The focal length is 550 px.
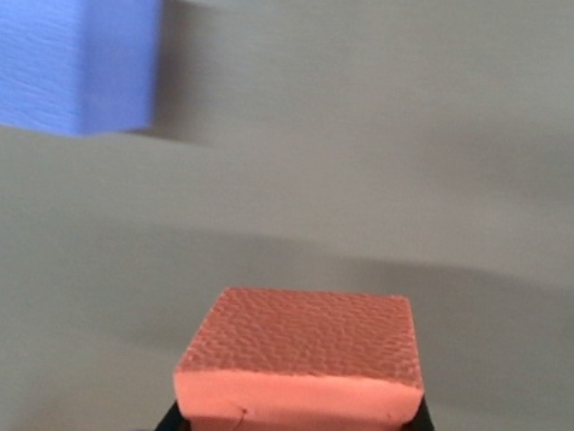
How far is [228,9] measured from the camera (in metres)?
0.24

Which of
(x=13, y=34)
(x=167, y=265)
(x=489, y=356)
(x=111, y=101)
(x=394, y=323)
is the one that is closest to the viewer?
(x=394, y=323)

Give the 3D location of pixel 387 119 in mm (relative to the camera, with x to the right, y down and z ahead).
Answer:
(44, -42, 238)

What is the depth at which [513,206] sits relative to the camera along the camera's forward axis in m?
0.23

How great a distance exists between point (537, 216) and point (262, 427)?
160 mm

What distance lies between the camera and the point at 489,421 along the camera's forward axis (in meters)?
0.26

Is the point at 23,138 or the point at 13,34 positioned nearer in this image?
the point at 13,34

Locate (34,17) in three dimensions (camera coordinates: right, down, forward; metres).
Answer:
(-0.088, -0.069, 0.201)

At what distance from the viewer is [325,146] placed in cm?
24.7

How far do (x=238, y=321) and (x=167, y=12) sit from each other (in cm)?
15.2

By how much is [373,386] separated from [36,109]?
0.519ft

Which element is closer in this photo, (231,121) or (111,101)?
(111,101)

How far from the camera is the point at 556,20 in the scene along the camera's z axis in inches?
8.41

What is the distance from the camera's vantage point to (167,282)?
28.0cm

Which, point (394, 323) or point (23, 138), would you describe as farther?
point (23, 138)

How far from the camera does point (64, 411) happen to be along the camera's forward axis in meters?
0.31

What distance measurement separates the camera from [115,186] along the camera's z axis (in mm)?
274

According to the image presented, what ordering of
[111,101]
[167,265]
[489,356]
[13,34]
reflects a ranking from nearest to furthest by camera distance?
[13,34]
[111,101]
[489,356]
[167,265]

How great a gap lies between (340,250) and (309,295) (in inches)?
2.93

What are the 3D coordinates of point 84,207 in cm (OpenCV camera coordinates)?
(-9.9, -0.4, 28.1)

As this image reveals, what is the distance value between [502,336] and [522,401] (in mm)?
36

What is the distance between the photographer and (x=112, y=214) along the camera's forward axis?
27.8cm

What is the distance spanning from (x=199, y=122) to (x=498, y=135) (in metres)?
0.13
